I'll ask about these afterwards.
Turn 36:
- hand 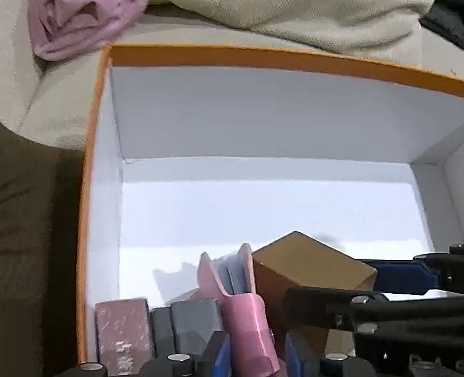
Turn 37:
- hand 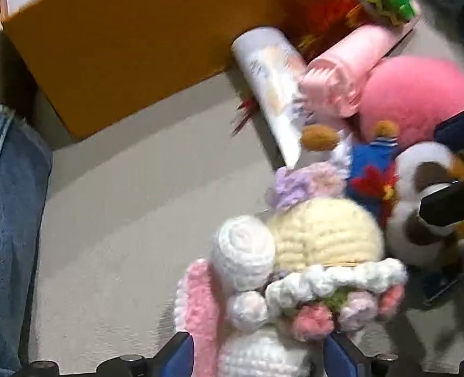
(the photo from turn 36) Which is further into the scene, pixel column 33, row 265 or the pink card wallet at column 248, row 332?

pixel column 33, row 265

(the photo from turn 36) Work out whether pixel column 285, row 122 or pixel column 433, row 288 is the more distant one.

pixel column 285, row 122

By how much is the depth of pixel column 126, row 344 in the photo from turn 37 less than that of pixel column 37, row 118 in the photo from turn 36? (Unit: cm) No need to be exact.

15 centimetres

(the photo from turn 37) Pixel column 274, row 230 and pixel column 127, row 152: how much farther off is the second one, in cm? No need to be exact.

12 centimetres

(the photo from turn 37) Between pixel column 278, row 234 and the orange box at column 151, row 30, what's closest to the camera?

pixel column 278, row 234

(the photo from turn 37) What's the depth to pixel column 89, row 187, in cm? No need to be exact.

27 centimetres

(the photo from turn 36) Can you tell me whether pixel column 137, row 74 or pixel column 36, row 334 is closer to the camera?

pixel column 36, row 334

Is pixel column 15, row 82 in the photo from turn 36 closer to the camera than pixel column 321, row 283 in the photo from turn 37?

no

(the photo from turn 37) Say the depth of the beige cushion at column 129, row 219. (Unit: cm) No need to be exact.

25 centimetres

